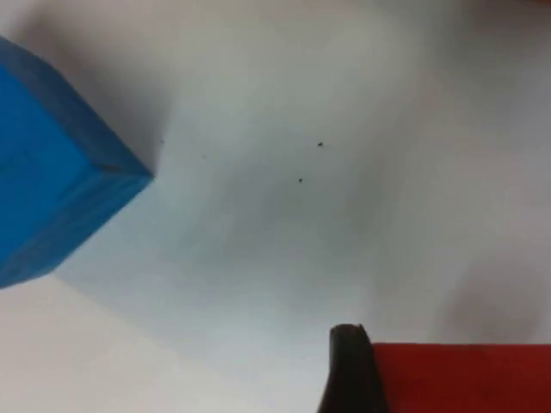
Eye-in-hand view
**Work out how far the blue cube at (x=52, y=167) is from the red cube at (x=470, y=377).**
It's about 10.0 cm.

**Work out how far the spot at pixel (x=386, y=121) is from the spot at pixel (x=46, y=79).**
It's about 9.9 cm.

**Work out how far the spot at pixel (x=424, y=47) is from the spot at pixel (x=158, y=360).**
It's about 13.0 cm.

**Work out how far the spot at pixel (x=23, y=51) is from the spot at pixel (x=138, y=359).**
It's about 10.0 cm.

